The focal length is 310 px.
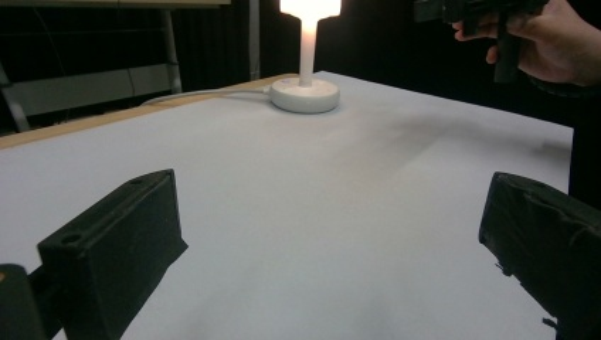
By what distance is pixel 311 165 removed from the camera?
13.72 inches

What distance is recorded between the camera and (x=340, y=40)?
0.85 meters

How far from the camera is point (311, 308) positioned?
0.628 ft

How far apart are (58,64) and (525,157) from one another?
79.19 inches

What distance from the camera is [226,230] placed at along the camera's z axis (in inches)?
9.85

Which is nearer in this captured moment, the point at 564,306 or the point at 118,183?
the point at 564,306

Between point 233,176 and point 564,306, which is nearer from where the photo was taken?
point 564,306

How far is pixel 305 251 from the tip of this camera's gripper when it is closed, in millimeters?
131

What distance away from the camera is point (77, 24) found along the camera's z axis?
5.086 ft

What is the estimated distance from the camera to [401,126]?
462 mm

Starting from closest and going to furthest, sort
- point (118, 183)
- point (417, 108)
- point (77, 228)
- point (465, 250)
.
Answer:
point (77, 228) < point (465, 250) < point (118, 183) < point (417, 108)

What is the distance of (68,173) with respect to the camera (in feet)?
1.02

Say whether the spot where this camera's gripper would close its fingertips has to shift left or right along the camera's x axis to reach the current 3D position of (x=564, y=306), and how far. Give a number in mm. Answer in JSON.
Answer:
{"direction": "right", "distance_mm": 49}

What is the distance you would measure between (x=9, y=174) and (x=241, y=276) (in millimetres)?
277

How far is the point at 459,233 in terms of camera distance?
259mm

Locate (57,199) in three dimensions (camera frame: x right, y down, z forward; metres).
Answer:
(-0.220, 0.026, 0.276)

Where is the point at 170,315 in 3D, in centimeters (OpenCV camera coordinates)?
(-7.8, 8.7, 18.3)

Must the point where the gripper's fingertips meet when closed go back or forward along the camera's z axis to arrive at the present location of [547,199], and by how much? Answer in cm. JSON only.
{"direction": "back", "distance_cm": 4.1}

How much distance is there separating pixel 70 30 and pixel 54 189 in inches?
68.04

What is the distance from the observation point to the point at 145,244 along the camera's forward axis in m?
0.07

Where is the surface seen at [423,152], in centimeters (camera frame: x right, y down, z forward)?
(15.5, -2.3, 39.0)

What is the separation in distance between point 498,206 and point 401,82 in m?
0.73

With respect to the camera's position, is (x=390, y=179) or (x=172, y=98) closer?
(x=390, y=179)

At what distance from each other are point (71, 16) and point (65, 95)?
0.39 meters

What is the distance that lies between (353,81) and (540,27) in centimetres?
38.9

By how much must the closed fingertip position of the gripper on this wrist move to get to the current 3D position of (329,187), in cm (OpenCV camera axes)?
(1.9, 1.0, 19.7)

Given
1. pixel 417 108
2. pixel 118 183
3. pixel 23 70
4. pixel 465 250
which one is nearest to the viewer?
pixel 465 250
